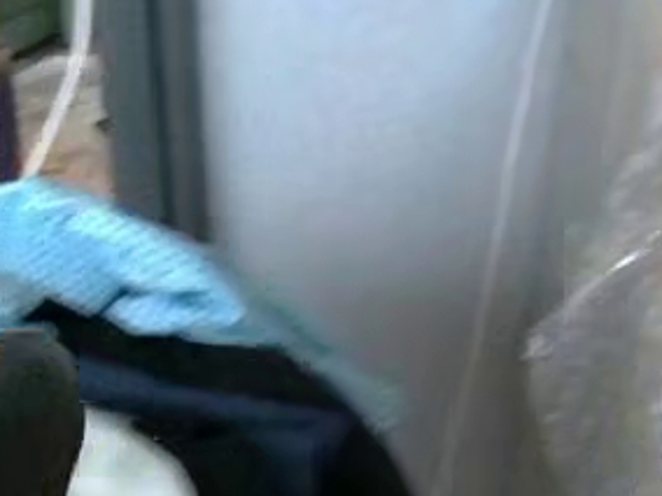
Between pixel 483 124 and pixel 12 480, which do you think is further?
pixel 483 124

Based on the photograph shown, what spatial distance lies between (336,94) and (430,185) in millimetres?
112

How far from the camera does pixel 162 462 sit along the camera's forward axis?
297 millimetres

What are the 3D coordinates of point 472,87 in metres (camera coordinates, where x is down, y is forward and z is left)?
(-0.131, 0.795, -0.115)

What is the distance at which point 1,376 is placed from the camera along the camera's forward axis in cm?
8.5

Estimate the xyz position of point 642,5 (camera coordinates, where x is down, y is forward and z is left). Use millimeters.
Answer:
(-112, 452, -144)

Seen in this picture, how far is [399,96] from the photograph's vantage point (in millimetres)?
806

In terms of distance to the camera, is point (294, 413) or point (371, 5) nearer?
point (294, 413)

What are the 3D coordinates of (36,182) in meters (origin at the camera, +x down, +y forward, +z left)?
(-0.025, 0.367, 0.115)

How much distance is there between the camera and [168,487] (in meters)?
0.29

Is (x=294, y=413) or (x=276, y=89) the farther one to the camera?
(x=276, y=89)

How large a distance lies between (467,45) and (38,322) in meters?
0.52

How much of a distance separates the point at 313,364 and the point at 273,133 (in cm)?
47.2

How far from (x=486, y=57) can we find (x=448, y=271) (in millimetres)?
189

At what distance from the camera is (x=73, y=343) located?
0.34m

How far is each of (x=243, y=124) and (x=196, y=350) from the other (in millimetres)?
495

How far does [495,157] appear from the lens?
0.81m

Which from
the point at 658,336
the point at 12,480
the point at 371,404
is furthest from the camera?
the point at 371,404

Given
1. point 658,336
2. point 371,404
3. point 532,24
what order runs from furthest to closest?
point 532,24 > point 371,404 > point 658,336

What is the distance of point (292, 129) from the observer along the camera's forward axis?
82.6cm

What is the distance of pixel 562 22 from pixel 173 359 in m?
0.51

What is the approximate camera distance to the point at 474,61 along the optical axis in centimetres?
78.7

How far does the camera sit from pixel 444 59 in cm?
79.0
